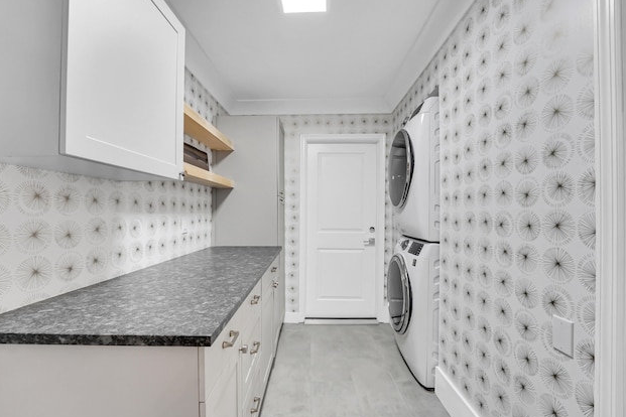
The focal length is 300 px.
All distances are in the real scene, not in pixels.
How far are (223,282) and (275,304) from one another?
3.84 ft

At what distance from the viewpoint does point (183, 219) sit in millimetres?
2173

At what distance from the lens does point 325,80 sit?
268cm

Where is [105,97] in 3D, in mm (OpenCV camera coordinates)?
(-583, -313, 837)

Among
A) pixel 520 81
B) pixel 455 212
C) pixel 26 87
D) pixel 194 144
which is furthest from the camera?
pixel 194 144

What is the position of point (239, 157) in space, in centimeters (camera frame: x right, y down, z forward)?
(-67, -46, 271)

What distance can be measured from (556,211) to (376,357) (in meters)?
1.93

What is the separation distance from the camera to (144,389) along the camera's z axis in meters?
0.76

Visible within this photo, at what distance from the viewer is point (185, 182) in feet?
7.21

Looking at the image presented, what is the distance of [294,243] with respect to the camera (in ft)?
10.7

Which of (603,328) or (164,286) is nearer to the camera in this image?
(603,328)

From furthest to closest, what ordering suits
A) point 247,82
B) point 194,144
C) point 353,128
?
point 353,128, point 247,82, point 194,144

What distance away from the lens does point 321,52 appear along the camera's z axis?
7.30 ft

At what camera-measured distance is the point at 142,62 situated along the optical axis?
1.03m

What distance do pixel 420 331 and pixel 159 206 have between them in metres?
1.90

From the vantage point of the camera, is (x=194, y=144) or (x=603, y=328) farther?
(x=194, y=144)

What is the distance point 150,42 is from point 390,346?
2749mm

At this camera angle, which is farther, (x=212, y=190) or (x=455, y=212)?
(x=212, y=190)

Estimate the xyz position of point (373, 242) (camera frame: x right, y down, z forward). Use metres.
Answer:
(0.66, 0.37, 3.26)

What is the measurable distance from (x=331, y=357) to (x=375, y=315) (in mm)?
955

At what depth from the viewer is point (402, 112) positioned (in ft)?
9.37

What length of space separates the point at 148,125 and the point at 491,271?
1.57 metres

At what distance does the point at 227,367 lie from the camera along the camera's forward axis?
968mm
